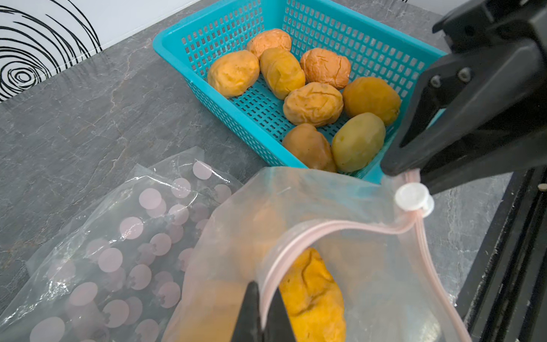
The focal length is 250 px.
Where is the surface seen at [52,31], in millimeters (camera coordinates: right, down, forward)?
(-406, -241, 430)

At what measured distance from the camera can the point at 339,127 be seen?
15.61 inches

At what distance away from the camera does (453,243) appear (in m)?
0.313

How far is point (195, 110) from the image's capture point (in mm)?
416

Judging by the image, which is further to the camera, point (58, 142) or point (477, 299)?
point (58, 142)

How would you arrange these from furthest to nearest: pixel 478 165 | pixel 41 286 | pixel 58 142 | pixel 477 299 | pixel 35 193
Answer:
pixel 58 142 → pixel 35 193 → pixel 477 299 → pixel 41 286 → pixel 478 165

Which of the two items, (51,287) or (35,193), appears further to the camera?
(35,193)

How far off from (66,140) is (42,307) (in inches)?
9.64

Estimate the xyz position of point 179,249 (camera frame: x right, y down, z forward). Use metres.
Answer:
(-0.113, 0.087, 0.298)

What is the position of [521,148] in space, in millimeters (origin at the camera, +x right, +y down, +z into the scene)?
(121, -11, 129)

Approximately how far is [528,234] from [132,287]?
18.55 inches

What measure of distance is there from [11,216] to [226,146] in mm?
297

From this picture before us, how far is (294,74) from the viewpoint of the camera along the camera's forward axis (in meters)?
0.379

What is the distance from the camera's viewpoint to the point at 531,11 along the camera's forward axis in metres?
0.116

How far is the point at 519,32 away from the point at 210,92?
0.834 feet

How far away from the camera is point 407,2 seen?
0.649 m

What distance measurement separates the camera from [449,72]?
152mm

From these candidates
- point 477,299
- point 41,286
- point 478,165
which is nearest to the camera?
point 478,165

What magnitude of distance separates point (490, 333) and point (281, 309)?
1.036ft

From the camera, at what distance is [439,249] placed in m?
0.309

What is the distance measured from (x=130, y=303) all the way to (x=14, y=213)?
0.215 m

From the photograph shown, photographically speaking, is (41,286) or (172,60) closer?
(41,286)

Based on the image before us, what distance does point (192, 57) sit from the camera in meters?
0.393
